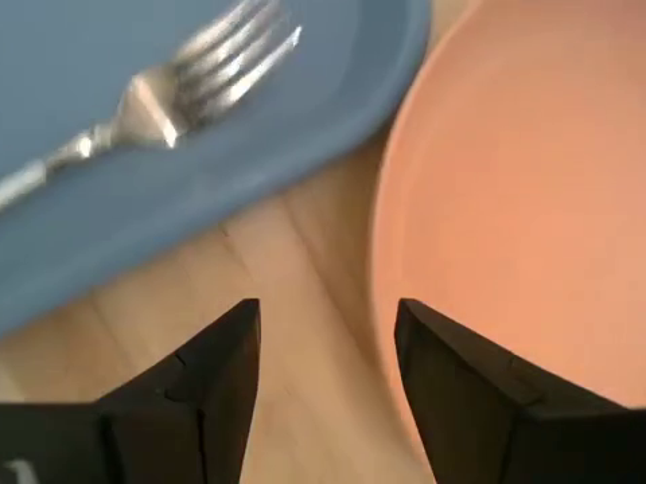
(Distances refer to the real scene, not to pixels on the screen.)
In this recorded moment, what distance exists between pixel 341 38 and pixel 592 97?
0.483 feet

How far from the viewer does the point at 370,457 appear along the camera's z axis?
0.676 ft

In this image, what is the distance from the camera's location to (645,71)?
9.81 inches

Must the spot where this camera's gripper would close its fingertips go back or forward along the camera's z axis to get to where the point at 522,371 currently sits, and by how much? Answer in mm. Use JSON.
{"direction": "back", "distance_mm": 38}

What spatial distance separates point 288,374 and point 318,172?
9.0 centimetres

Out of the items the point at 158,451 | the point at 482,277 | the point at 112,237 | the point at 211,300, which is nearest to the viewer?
the point at 158,451

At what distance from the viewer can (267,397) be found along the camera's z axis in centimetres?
18.7

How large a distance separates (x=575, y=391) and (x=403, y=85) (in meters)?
0.15

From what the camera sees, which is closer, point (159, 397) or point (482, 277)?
point (159, 397)

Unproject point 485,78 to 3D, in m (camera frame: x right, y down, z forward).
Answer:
(0.078, -0.079, 0.218)

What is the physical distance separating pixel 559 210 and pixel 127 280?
0.712 feet

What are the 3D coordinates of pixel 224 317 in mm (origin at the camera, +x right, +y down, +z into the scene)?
(-21, 16, 89)

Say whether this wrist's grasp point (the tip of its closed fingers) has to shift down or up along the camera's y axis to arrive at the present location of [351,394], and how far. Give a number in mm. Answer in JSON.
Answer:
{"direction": "down", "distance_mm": 51}

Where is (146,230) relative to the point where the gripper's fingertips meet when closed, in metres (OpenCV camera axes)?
(-0.063, -0.023, 0.038)

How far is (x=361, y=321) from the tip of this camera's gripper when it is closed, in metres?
0.10

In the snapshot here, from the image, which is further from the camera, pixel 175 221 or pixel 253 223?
pixel 253 223

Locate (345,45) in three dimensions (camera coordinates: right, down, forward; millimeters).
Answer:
(9, -87, 194)

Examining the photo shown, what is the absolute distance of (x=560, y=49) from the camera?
0.768 feet

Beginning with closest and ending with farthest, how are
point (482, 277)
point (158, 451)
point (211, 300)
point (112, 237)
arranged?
point (158, 451), point (112, 237), point (211, 300), point (482, 277)

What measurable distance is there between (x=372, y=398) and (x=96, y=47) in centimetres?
19.1

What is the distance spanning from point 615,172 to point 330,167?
6.60 inches

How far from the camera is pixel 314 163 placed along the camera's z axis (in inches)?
6.92

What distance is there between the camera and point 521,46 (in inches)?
8.81

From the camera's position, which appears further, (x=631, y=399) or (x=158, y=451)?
(x=631, y=399)

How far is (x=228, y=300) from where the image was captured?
0.18 meters

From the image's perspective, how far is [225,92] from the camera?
18.0 centimetres

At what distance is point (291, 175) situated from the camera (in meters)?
0.17
